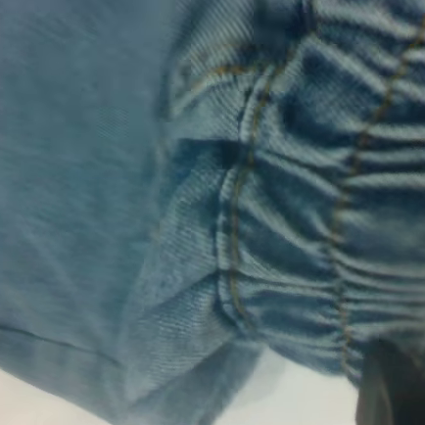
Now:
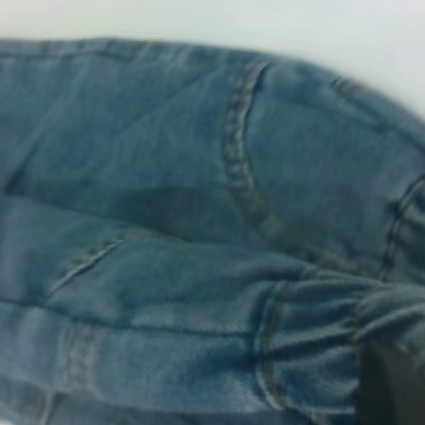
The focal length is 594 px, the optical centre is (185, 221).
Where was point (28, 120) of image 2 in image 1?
out of view
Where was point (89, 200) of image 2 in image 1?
out of view
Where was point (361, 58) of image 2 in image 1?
out of view
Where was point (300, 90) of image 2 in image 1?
out of view
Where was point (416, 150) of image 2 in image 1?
out of view
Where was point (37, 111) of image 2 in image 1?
out of view
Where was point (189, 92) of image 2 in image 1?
out of view
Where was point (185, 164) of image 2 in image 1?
out of view
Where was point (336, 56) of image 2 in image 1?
out of view
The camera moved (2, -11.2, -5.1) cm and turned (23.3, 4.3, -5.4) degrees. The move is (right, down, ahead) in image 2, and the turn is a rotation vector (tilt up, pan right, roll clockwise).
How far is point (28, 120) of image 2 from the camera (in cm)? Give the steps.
Match in image 1: out of view, so can't triangulate
Depth by eye ≈ 33.7 cm
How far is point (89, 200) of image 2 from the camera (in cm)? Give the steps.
Match in image 1: out of view, so can't triangulate
Depth by eye ≈ 30.9 cm
